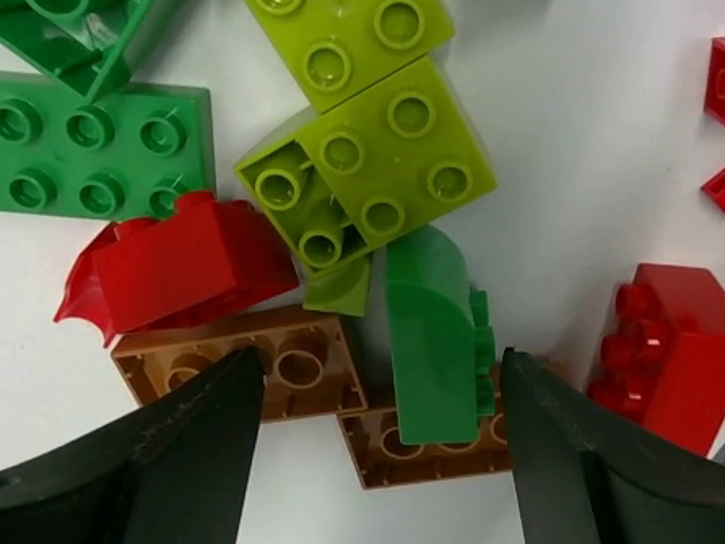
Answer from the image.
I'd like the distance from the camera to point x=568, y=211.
~0.154 m

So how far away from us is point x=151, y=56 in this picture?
~0.145 m

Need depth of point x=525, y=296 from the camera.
~0.168 m

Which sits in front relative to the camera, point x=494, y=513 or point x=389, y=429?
point x=389, y=429

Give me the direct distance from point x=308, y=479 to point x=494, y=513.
~0.064 m

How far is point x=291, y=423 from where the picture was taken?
~0.198 m

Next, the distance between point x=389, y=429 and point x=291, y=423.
~0.035 m

